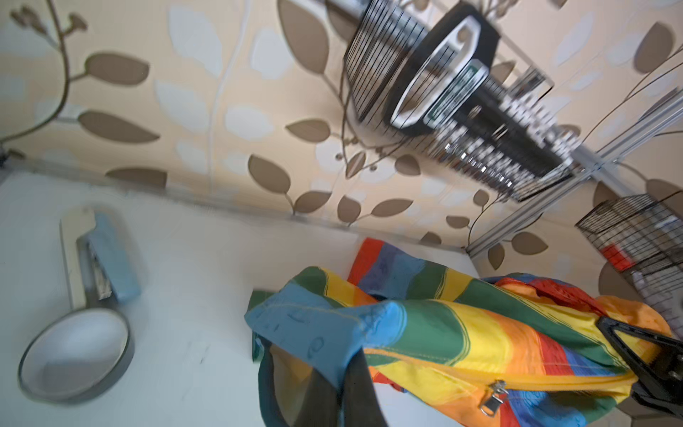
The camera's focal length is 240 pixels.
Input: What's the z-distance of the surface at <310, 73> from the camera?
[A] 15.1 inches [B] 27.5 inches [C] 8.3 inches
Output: A
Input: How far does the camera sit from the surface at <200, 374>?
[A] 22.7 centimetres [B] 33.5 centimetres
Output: B
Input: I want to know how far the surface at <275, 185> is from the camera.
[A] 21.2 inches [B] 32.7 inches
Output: A
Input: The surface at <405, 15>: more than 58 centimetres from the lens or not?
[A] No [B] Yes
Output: A
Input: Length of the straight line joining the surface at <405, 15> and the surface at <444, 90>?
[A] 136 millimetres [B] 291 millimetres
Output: A
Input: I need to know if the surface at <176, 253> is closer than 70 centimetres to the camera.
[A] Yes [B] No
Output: A
